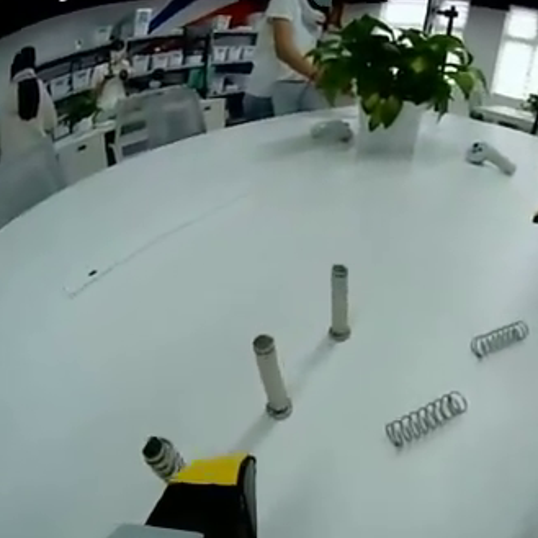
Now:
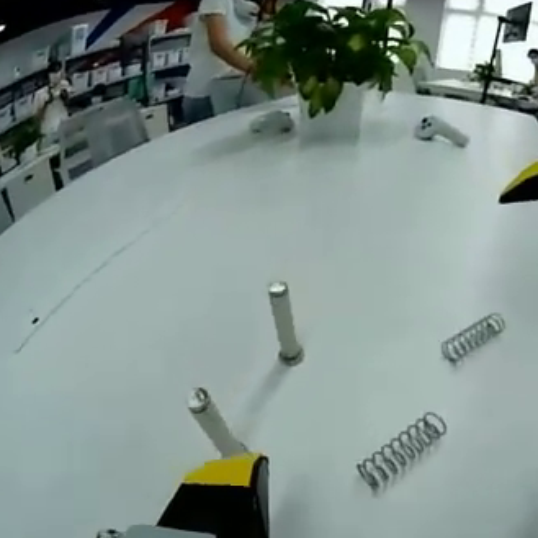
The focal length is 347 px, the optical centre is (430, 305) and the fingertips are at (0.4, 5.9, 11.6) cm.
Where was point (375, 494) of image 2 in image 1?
[398, 454]
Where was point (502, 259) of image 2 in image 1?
[533, 277]
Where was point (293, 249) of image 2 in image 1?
[344, 247]
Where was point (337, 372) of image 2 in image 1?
[378, 353]
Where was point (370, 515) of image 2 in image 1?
[390, 477]
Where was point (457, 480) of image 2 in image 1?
[471, 453]
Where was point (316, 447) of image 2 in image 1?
[349, 414]
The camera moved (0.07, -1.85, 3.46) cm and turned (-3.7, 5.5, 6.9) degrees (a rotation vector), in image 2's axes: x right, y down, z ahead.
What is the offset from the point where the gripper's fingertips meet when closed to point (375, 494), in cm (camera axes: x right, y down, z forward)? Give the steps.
Same point in image 1: (398, 454)
Lens distortion: too large to triangulate
Depth ≈ 15.4 cm
Right of the camera ≈ -2.8 cm
Down from the camera ≈ 9.5 cm
Offset = (right, down, depth) - fingertips = (-2.8, 9.5, 15.4) - (0.4, 5.9, 11.6) = (-3.2, 3.6, 3.8) cm
Would closing now pinch that exact spot? no
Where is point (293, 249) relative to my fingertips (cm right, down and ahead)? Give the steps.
Same point in image 1: (344, 247)
Lens distortion: too large to triangulate
Depth ≈ 31.5 cm
Right of the camera ≈ -13.3 cm
Down from the camera ≈ -5.4 cm
Offset = (right, down, depth) - fingertips = (-13.3, -5.4, 31.5) - (0.4, 5.9, 11.6) = (-13.7, -11.3, 19.9) cm
Would closing now pinch that exact spot? no
